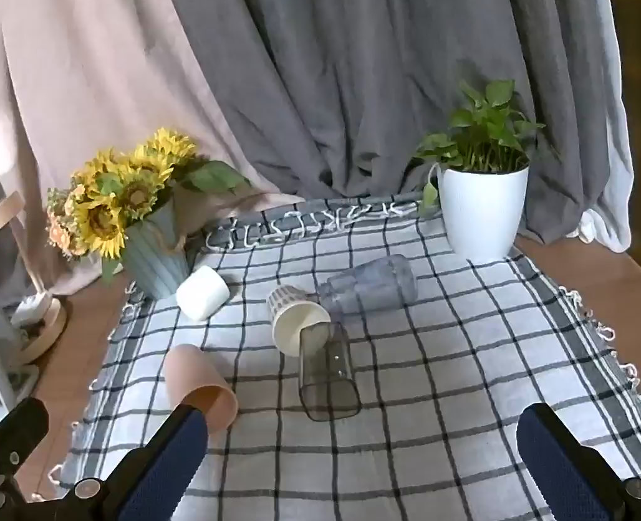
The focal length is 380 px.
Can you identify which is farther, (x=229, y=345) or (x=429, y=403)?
(x=229, y=345)

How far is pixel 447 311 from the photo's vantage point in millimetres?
492

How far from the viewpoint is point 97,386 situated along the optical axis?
0.493m

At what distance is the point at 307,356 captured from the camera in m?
0.400

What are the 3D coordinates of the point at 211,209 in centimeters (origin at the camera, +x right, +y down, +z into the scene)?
(-21.5, -10.2, 73.6)

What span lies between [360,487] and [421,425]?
0.299 feet

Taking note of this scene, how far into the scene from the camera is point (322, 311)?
18.06 inches

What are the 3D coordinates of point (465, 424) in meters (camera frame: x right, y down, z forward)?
(0.147, 0.167, 0.347)

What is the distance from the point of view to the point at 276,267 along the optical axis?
2.169 ft

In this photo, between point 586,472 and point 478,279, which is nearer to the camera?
point 586,472

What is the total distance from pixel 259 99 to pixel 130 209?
27.4 cm

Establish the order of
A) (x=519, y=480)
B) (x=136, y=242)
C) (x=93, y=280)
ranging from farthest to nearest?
(x=93, y=280)
(x=136, y=242)
(x=519, y=480)

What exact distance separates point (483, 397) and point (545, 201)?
0.378m

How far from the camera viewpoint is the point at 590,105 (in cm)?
43.6

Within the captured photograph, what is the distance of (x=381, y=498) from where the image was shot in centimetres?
30.1

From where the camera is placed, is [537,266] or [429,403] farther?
[537,266]

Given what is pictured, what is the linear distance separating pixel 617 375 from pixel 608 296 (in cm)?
16.4

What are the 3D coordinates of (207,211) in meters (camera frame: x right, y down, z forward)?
(-0.222, -0.098, 0.733)

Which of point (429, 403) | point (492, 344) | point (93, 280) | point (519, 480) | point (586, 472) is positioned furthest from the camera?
point (93, 280)

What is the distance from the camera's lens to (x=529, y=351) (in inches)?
15.86

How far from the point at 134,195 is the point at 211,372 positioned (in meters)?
0.284

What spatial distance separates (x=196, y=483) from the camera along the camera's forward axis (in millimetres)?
346

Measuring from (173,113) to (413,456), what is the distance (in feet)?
2.092
